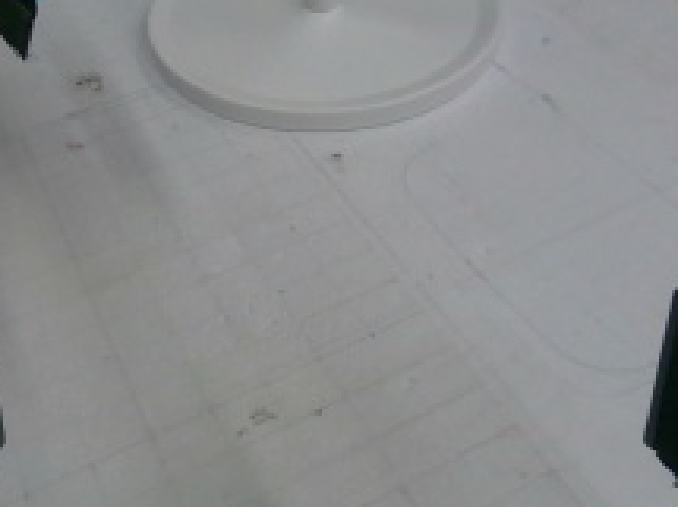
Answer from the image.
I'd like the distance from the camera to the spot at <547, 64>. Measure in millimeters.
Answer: 395 mm
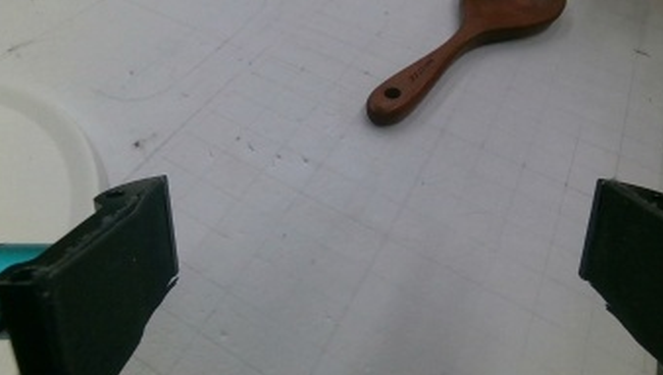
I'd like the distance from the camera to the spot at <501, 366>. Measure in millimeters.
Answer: 174 mm
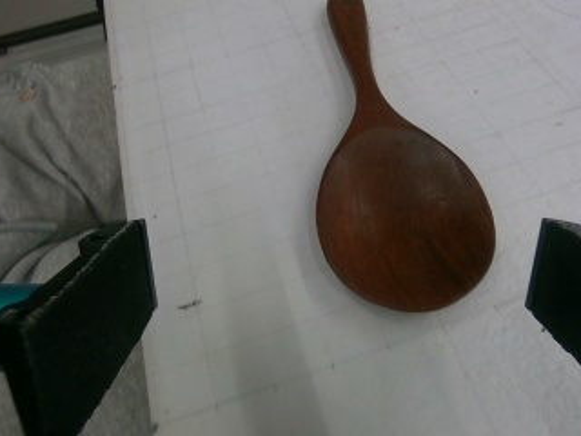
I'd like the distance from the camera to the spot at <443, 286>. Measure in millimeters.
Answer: 151 mm
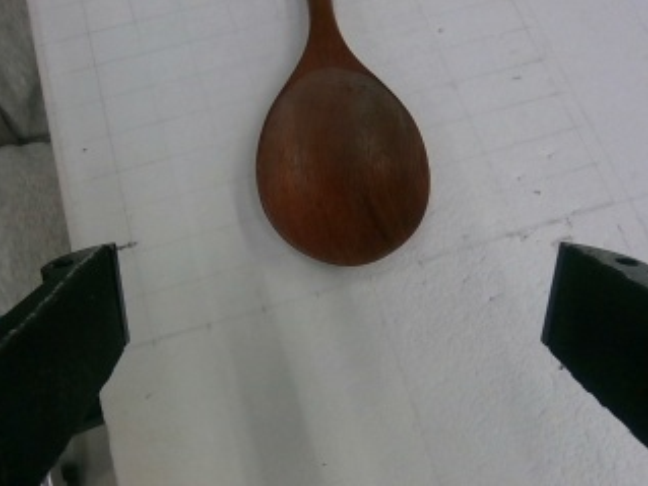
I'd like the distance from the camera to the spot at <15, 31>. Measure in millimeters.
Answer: 326 mm
